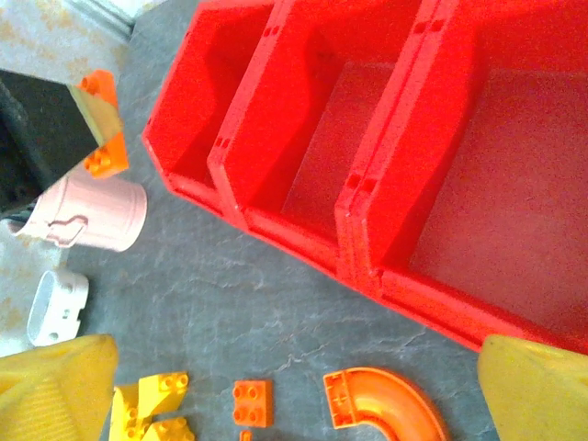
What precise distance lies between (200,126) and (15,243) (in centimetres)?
40.2

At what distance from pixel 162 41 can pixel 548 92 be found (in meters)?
0.521

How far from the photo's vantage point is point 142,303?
15.89 inches

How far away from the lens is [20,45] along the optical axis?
546 millimetres

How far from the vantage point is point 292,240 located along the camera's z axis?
25.6 cm

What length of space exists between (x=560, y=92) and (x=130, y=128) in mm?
520

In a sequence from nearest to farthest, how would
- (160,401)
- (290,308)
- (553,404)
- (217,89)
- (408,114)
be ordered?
1. (553,404)
2. (408,114)
3. (290,308)
4. (160,401)
5. (217,89)

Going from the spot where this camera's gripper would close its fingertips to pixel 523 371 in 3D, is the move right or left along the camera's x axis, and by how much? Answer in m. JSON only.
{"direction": "right", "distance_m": 0.048}

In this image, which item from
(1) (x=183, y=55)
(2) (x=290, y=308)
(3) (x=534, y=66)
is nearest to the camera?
(3) (x=534, y=66)

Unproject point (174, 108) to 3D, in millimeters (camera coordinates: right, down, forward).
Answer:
(-118, -103, 340)

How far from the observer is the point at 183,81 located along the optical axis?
0.338m

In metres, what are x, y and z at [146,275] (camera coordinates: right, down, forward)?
(-0.174, 0.066, 0.412)

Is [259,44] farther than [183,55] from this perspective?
No

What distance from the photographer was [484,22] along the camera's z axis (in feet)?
0.642

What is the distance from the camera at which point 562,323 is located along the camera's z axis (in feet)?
0.601

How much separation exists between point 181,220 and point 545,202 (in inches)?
13.14

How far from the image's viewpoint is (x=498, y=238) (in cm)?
21.0

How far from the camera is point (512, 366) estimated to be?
81 millimetres

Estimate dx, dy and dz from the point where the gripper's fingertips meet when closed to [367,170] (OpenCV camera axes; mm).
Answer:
(35, -59, 90)

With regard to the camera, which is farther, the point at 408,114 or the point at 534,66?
the point at 534,66

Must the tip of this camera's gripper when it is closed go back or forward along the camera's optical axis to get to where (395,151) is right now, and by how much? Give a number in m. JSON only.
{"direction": "forward", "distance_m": 0.085}

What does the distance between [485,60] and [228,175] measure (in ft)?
0.604

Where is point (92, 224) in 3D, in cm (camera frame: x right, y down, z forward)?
(-23.0, 0.8, 39.9)

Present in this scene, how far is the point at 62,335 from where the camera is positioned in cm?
43.7

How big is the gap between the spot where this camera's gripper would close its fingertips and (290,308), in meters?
0.196

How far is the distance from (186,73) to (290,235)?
198mm

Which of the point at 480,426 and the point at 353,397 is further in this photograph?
the point at 353,397
